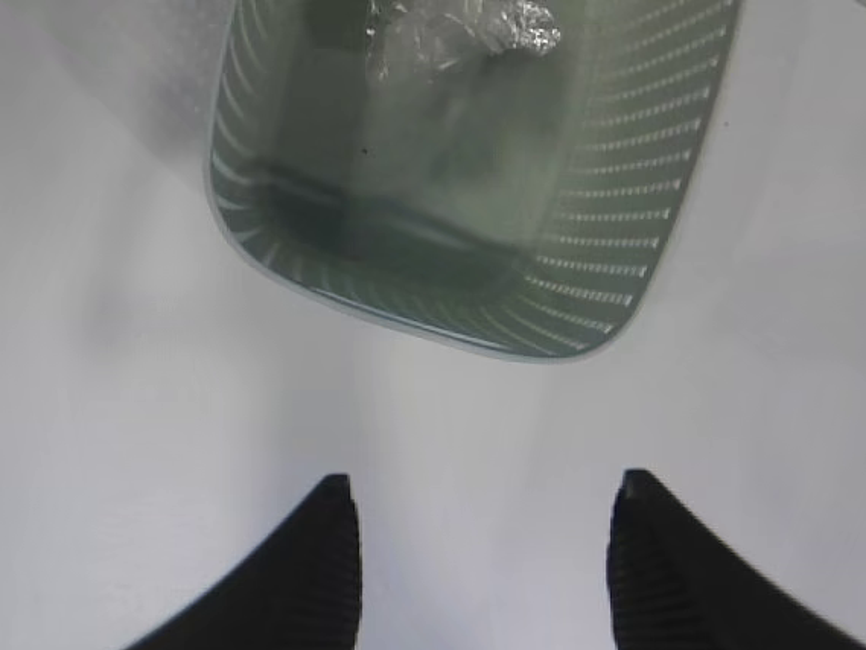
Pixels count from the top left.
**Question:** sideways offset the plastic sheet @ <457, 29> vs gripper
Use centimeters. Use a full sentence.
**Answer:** Relative to the jaws, the side-to-side position of the plastic sheet @ <457, 29> is 0.6 cm left.

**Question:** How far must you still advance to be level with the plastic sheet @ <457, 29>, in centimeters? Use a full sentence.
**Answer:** The remaining forward travel before the fingers are even with the plastic sheet @ <457, 29> is 21.3 cm.

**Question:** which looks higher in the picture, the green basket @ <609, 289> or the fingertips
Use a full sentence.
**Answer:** The green basket @ <609, 289> is higher in the picture.

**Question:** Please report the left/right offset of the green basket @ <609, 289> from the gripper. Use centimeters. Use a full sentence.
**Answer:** The sideways correction needed to align the end effector with the green basket @ <609, 289> is 4.9 cm right.

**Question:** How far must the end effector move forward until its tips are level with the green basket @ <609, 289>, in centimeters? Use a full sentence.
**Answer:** In the gripper's forward direction, the gap from the tips to the green basket @ <609, 289> measures 15.4 cm.

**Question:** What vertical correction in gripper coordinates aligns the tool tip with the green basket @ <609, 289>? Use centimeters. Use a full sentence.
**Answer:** For the arm to point straight at the green basket @ <609, 289>, its up/down shift in the gripper frame is 2.4 cm down.

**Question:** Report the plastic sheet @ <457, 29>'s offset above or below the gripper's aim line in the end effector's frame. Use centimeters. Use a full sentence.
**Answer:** In the tool frame, the up-or-down offset from the tool line to the plastic sheet @ <457, 29> is 6.1 cm up.

